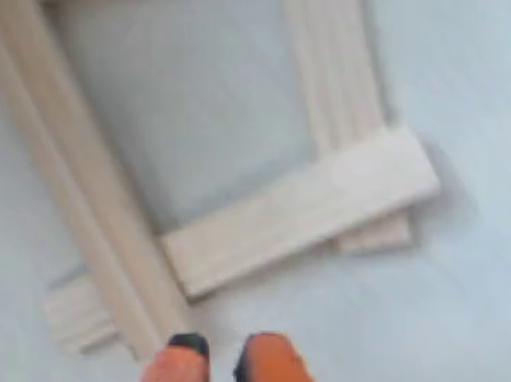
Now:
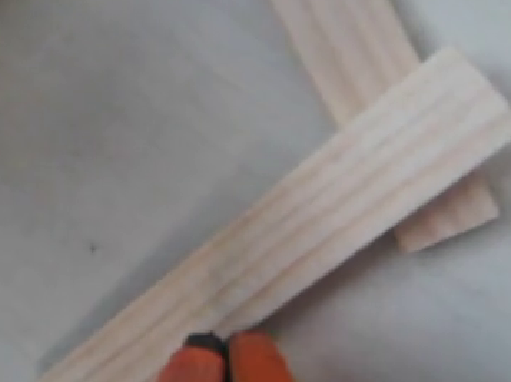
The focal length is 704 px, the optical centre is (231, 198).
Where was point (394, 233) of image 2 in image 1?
[336, 237]
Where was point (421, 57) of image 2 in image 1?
[389, 126]
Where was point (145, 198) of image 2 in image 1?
[168, 171]
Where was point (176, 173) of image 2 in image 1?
[196, 160]
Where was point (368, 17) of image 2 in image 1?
[361, 89]
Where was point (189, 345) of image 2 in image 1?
on the gripper
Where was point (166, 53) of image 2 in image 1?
[214, 73]
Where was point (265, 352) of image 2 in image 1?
on the gripper
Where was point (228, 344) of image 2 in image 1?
on the gripper
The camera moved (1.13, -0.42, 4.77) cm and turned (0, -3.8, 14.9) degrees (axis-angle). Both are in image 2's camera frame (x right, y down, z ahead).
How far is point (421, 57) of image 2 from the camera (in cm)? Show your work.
Same point in image 1: (389, 126)
Lens distortion: small
Corrected for the turn = (389, 126) rotated by (0, 3.8, -14.9) degrees = (414, 80)
Shift in y = 80 - 57 = 23 px
Pixels from centre = 80 - 198 = -118 px
Depth = (focal length * move down - pixels from centre * move ahead) / shift = (704 * (-0.42) - (-118) * 4.77) / 23 = (-295.68 - (-562.86)) / 23 = 267.18 / 23 = 11.6 cm
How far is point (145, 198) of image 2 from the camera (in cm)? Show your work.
Same point in image 1: (168, 171)
Lens distortion: small
Corrected for the turn = (168, 171) rotated by (0, 3.8, -14.9) degrees = (210, 182)
Shift in x = 210 - 145 = 65 px
Pixels from centre = 210 - 231 = -21 px
Depth = (focal length * move right - pixels from centre * move ahead) / shift = (704 * 1.13 - (-21) * 4.77) / 65 = (795.52 - (-100.17)) / 65 = 895.69 / 65 = 13.8 cm
